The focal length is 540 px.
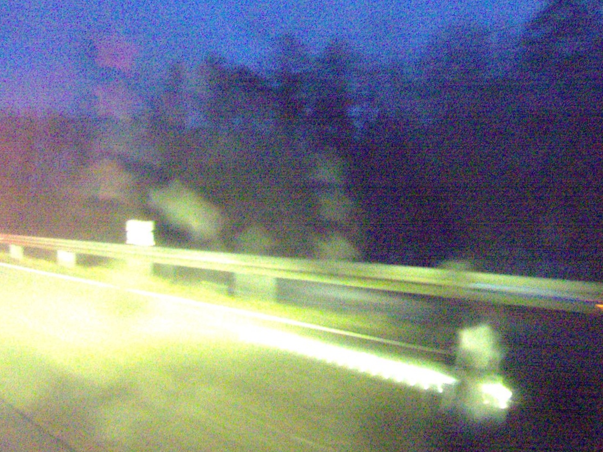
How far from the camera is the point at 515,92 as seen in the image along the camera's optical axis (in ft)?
119

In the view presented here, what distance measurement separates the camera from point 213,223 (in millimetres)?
65123

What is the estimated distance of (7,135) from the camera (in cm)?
8295

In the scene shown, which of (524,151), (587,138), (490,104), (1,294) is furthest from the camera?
(524,151)

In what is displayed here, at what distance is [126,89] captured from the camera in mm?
51230

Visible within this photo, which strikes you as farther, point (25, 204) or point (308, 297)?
point (25, 204)

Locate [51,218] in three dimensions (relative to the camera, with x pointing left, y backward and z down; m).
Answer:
(35.84, -83.87, -1.15)

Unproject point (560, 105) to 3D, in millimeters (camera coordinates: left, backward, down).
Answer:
(-19874, -39467, -8961)

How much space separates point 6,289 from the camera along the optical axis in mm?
11187

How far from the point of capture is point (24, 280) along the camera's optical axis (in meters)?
12.7

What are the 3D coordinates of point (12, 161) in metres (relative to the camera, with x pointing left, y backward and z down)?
(36.99, -75.12, -8.31)

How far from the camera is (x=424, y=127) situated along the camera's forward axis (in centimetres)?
4036

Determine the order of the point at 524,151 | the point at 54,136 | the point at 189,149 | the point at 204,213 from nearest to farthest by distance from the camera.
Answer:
the point at 524,151 → the point at 189,149 → the point at 204,213 → the point at 54,136

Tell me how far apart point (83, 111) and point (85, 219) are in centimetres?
1176

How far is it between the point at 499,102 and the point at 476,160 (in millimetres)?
4872

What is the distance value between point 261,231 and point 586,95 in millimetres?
31066

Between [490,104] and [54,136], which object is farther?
[54,136]

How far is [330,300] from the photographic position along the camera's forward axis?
1186 inches

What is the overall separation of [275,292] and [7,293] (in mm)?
22970

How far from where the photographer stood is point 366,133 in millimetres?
47079

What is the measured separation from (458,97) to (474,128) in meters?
3.41

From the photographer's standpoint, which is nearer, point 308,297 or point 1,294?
point 1,294

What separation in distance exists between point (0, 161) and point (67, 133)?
944cm
